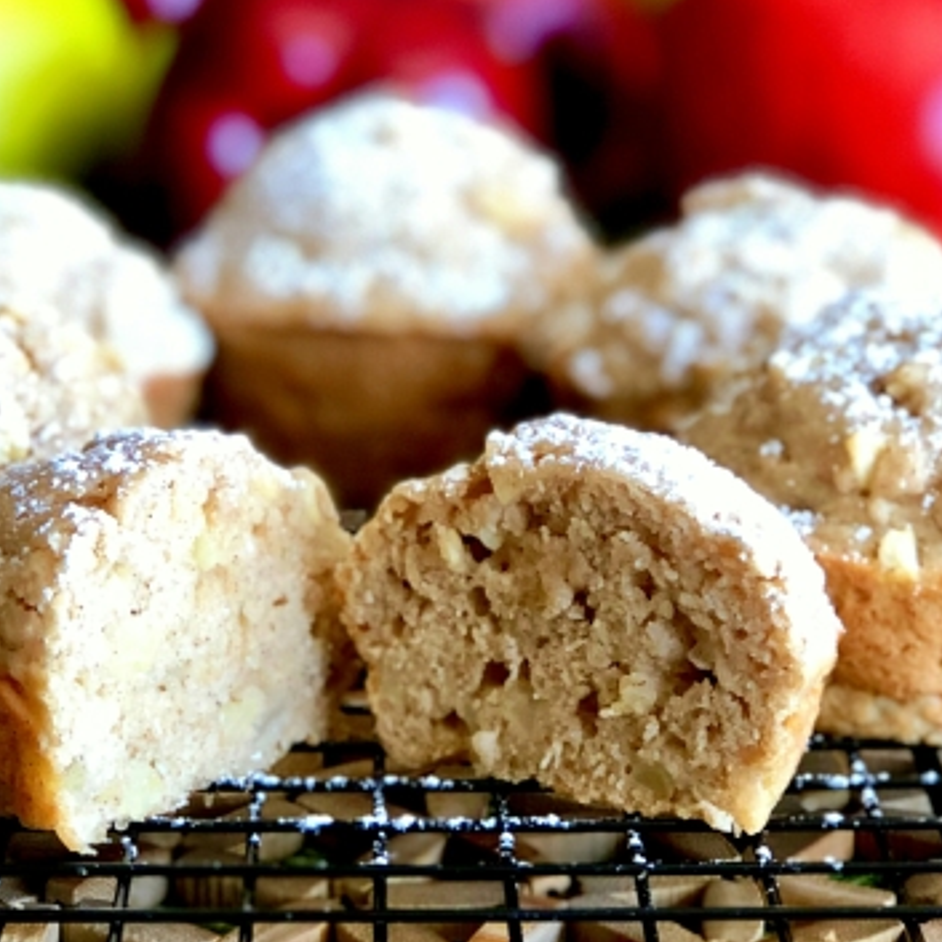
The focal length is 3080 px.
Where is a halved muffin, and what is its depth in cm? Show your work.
Position in the image: (593, 625)
Edge pixels: (353, 561), (823, 679)
Size in pixels = sqrt((823 - 353)^2 + (679 - 561)^2) = 485 px
True size: about 6.0 cm
Distance from the camera = focal length * true size / size in pixels = 3080 * 6.0 / 485 = 38.1 cm
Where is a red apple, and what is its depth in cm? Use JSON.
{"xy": [895, 89], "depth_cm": 54.7}
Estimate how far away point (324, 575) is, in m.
0.400
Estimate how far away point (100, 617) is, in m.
0.378
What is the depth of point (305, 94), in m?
0.549
